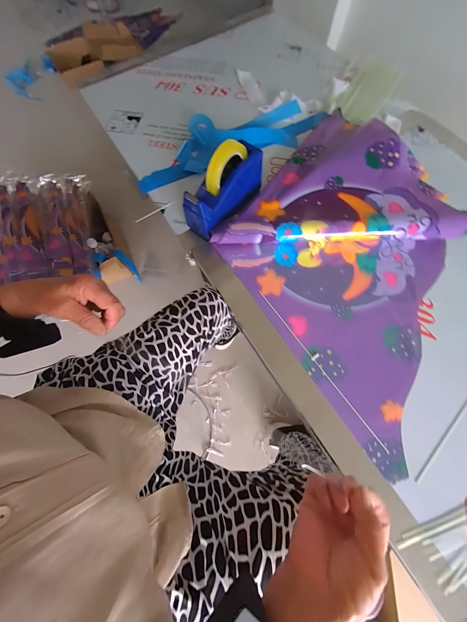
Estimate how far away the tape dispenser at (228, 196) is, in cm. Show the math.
Edges: (187, 224), (262, 151)
Real span ~ 22.9 cm
Span in the image = sqrt((262 - 187)**2 + (224 - 151)**2) = 105 px
Focal length ~ 210 px
Distance = focal length * real span / span in the image = 210 * 22.9 / 105 = 45.8 cm
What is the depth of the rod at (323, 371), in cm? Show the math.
Edges: (282, 318), (385, 451)
Real span ~ 32.9 cm
Span in the image = sqrt((385 - 282)**2 + (451 - 318)**2) = 168 px
Distance = focal length * real span / span in the image = 210 * 32.9 / 168 = 41.1 cm
